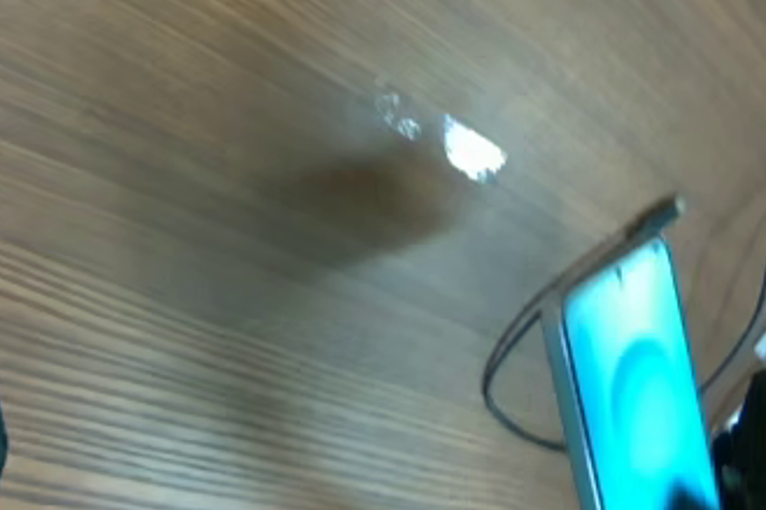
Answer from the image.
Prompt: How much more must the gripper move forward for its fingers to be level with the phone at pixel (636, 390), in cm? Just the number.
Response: 10.3

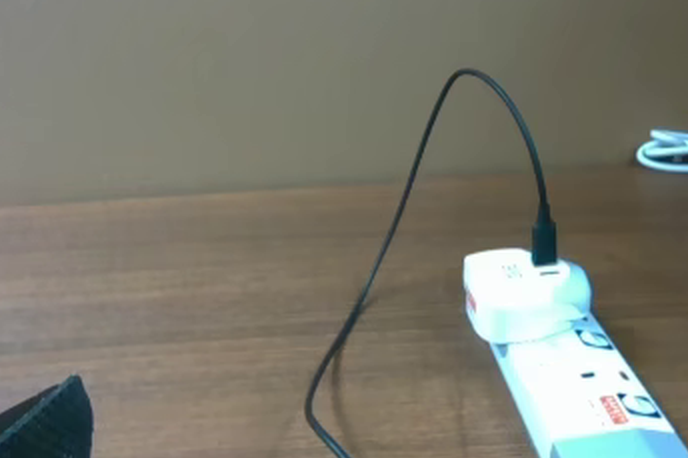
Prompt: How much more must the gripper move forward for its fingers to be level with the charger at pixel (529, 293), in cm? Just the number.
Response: 23.0

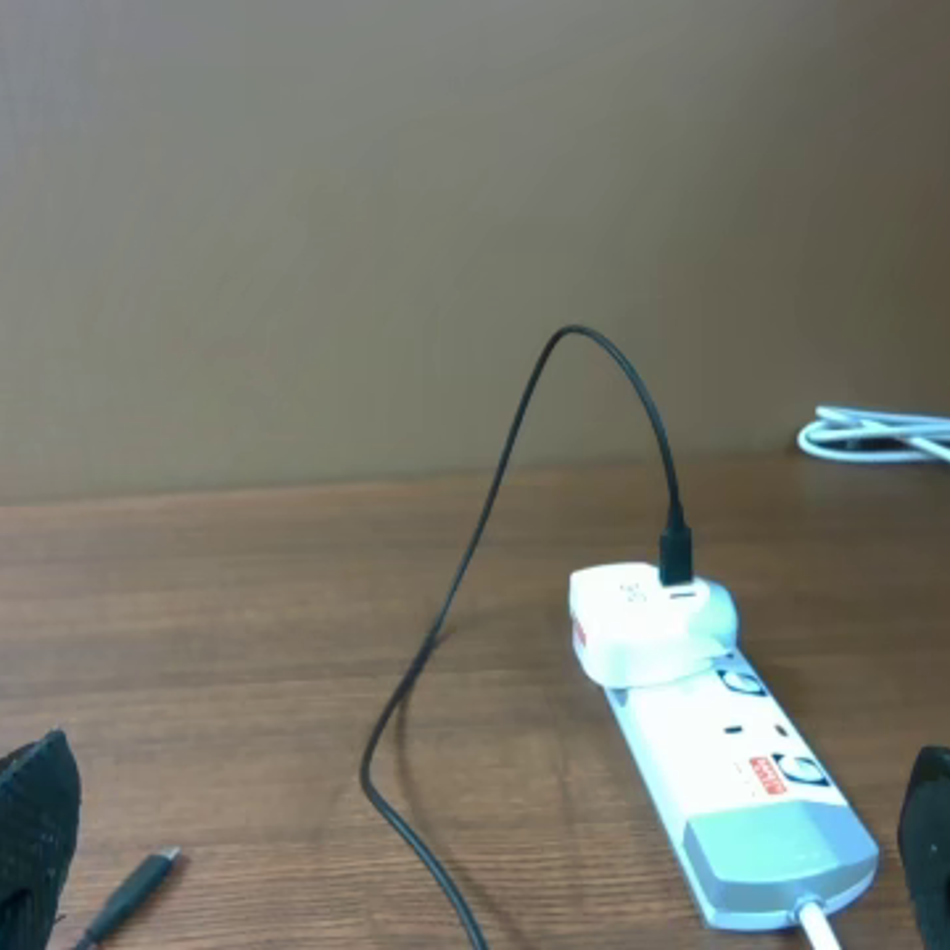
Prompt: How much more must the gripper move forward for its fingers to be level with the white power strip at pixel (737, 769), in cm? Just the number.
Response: 17.5

